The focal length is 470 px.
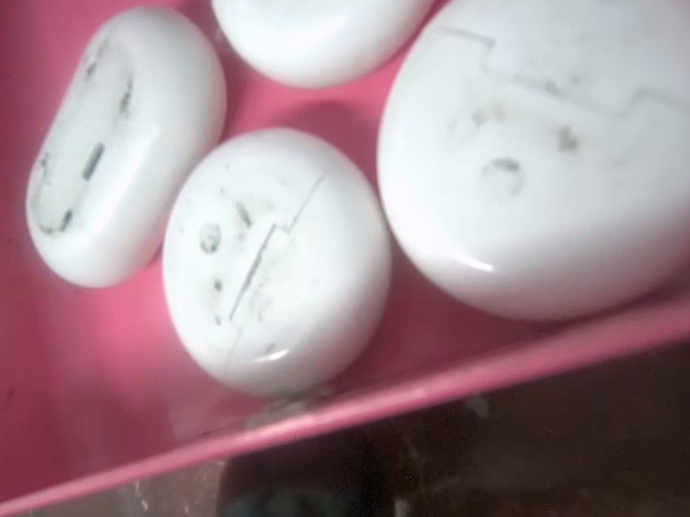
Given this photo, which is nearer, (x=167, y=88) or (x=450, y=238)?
(x=450, y=238)

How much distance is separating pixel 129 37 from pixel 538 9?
0.263 ft

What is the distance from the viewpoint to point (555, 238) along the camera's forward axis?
6.5 cm

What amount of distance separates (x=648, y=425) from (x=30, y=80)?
18.4cm

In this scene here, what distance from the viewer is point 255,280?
0.277ft

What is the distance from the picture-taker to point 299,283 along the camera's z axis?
0.264 feet

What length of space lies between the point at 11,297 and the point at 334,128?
0.335 feet

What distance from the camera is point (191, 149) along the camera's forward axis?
4.09 inches

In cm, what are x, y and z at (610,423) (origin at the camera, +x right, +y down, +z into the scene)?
(4.5, 2.6, 8.4)

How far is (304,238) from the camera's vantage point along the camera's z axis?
0.081 metres

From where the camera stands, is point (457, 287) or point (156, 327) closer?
point (457, 287)

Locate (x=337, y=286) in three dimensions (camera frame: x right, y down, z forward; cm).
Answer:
(-0.2, 0.4, 7.8)

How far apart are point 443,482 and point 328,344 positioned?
0.039 metres

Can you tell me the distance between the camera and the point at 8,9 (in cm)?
15.3

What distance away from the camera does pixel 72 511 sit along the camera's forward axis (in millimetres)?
145

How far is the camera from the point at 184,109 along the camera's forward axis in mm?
101

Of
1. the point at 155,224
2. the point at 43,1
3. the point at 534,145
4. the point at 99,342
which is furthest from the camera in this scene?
the point at 43,1

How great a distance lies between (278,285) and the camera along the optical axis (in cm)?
8.2

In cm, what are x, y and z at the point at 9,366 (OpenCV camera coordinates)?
(-9.1, 2.8, 12.1)

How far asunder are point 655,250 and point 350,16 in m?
0.057

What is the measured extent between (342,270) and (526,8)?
4.3 cm

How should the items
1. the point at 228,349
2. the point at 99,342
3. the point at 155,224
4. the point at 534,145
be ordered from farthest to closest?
the point at 99,342
the point at 155,224
the point at 228,349
the point at 534,145

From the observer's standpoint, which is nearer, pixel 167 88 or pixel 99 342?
pixel 167 88
